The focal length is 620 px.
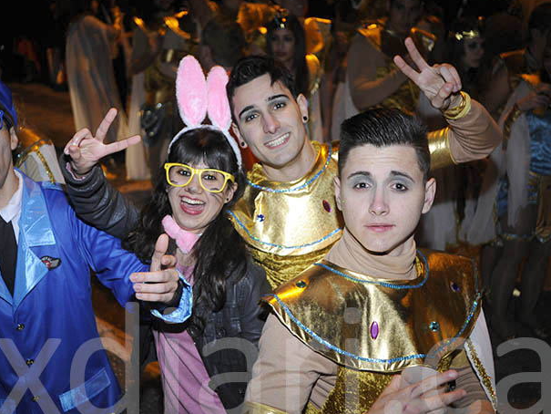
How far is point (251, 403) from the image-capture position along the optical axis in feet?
5.38

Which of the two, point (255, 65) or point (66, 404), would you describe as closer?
point (66, 404)

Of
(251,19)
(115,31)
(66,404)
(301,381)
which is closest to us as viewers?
(301,381)

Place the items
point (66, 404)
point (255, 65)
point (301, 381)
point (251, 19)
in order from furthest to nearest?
point (251, 19) → point (255, 65) → point (66, 404) → point (301, 381)

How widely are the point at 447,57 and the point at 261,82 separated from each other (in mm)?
3185

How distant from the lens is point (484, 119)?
2.43 m

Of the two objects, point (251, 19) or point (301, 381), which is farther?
point (251, 19)

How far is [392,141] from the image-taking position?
1.79m

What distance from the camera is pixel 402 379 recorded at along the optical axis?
1571mm

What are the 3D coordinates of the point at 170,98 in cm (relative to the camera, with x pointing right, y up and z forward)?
(-105, 109, 623)

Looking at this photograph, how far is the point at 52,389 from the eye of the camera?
84.3 inches

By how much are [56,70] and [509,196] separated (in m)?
7.54

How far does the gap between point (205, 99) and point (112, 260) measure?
0.83 metres

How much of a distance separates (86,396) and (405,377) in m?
1.16

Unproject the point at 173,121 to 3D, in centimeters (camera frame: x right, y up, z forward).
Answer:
(-101, 85, 616)

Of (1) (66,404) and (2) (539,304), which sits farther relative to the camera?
(2) (539,304)

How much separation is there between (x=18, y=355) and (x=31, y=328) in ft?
0.34

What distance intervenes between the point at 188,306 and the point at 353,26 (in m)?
5.15

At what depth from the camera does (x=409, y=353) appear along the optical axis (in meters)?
1.75

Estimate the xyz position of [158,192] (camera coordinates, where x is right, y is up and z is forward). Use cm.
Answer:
(-50, 6, 264)

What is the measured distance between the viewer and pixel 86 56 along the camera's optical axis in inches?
297

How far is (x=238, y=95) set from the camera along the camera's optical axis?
2.70 metres

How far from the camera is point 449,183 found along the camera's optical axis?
4.66 meters
